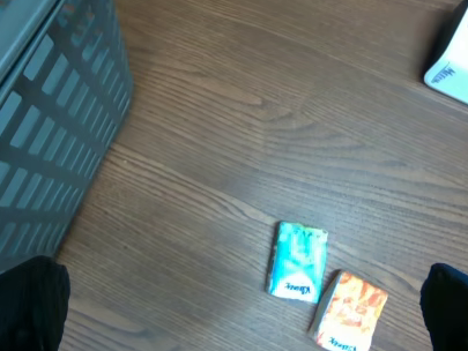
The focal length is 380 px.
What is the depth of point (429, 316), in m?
0.09
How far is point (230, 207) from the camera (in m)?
0.42
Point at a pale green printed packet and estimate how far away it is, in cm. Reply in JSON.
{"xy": [301, 248], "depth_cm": 38.7}
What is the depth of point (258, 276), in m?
0.41
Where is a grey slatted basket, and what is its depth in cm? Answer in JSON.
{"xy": [2, 81], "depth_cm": 16.2}
